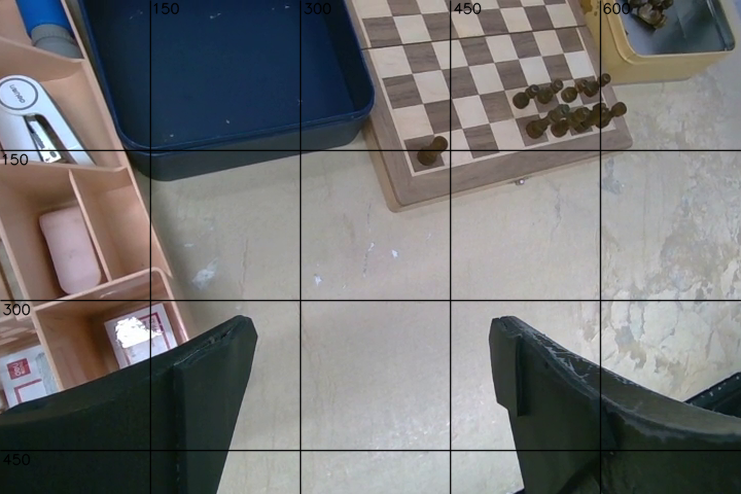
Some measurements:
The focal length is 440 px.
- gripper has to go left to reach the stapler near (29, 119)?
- Yes
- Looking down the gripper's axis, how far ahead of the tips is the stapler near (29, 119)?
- 159 millimeters
